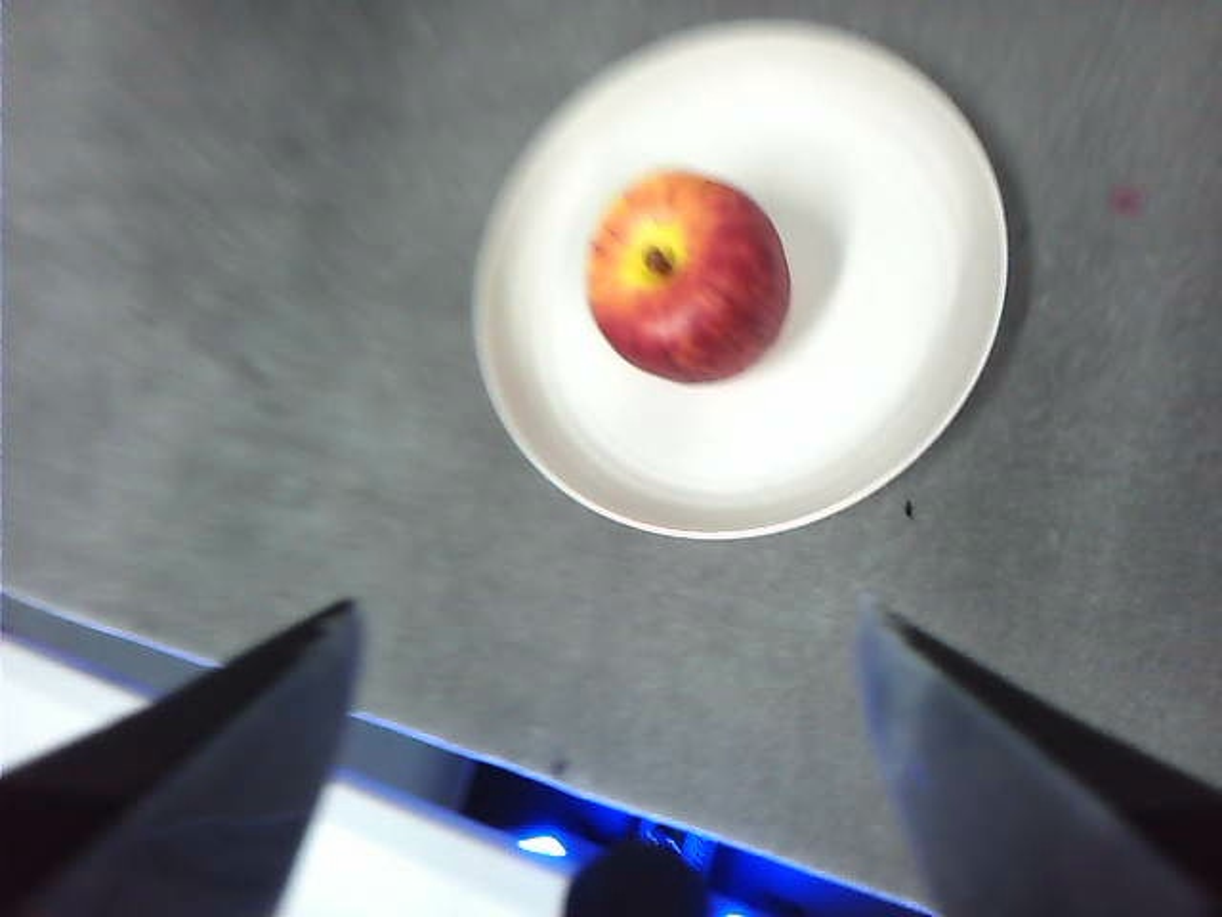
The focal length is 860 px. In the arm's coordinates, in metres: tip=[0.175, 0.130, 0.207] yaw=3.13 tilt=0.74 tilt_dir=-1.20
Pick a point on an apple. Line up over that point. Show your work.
Apple: at (684, 272)
Spot straight below the gripper: (810, 705)
Gap right in the image ~ -0.025 m
Gap up in the image ~ 0.136 m
Image right, in the arm's axes = (cos(yaw), sin(yaw)) = (cos(3.13), sin(3.13)) = (-1.000, 0.012)
Image up, in the arm's axes = (-sin(yaw), cos(yaw)) = (-0.012, -1.000)
Move = gap right * image right + gap up * image up = -0.025 * (-1.000, 0.012) + 0.136 * (-0.012, -1.000) = (0.023, -0.136) m
Goal = tip + move = (0.175, 0.130) + (0.023, -0.136) = (0.198, -0.006) m
Length of the move = sqrt(0.023**2 + (-0.136)**2) = 0.138 m
Lined up before moving (within 0.02 m)? 0.138 >= 0.02, so no
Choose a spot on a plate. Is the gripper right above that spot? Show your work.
Plate: at (867, 170)
Spot straight below the gripper: (810, 705)
Gap right in the image ~ 0.036 m
Gap up in the image ~ 0.201 m
Image right, in the arm's axes = (cos(yaw), sin(yaw)) = (cos(3.13), sin(3.13)) = (-1.000, 0.012)
Image up, in the arm's axes = (-sin(yaw), cos(yaw)) = (-0.012, -1.000)
Move = gap right * image right + gap up * image up = 0.036 * (-1.000, 0.012) + 0.201 * (-0.012, -1.000) = (-0.038, -0.201) m
Goal = tip + move = (0.175, 0.130) + (-0.038, -0.201) = (0.137, -0.071) m
Length of the move = sqrt((-0.038)**2 + (-0.201)**2) = 0.205 m
Lined up (within 0.02 m)? 0.205 >= 0.02, so no
